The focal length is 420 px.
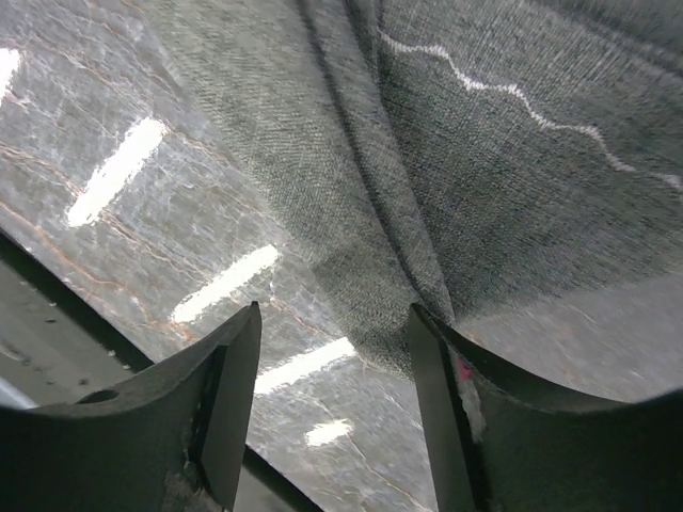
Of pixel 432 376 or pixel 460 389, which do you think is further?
pixel 432 376

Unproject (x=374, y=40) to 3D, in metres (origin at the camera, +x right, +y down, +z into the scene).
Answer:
(0.010, -0.061, 0.116)

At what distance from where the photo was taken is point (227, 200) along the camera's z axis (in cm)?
16.4

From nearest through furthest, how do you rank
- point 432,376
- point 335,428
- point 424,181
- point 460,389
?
1. point 460,389
2. point 432,376
3. point 424,181
4. point 335,428

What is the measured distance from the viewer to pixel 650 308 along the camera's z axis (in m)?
0.14

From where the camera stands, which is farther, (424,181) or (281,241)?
(281,241)

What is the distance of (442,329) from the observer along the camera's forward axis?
4.59 inches

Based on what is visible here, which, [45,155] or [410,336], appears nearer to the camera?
[410,336]

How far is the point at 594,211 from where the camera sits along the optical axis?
0.13 meters

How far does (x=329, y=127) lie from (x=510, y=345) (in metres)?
0.11

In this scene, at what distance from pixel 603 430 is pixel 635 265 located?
11.2cm

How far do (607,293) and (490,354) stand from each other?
0.07m

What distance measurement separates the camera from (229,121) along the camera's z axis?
0.13 m

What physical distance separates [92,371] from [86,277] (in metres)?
0.08

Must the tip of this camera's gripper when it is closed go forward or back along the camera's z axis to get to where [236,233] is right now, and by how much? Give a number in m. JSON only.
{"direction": "forward", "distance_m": 0.023}

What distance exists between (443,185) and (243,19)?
0.08 metres

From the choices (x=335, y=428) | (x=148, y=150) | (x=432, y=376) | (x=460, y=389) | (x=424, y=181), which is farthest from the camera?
(x=335, y=428)

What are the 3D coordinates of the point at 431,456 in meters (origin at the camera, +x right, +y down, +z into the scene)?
(0.026, 0.056, 0.116)

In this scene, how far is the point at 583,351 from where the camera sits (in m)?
0.16

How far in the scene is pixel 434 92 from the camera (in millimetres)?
121

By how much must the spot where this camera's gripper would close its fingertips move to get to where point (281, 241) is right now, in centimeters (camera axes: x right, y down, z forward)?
(-2.2, -2.7, 1.9)

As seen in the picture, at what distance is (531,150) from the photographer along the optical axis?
123mm

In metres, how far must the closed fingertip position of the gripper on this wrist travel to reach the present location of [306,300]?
0.04

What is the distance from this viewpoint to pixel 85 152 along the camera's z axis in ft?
0.56

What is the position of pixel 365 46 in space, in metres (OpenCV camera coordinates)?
(0.007, -0.059, 0.116)

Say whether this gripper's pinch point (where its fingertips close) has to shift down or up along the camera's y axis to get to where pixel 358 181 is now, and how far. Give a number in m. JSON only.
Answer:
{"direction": "up", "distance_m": 0.045}

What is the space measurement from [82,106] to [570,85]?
16.8 cm
